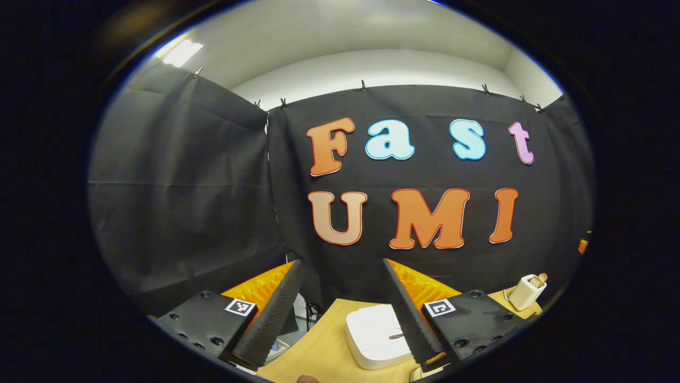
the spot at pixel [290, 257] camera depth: 38.1 in
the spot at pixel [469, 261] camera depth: 22.7 in
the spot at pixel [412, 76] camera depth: 26.8 in
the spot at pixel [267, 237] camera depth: 33.9 in
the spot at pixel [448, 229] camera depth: 24.5 in
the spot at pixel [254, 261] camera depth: 27.9 in
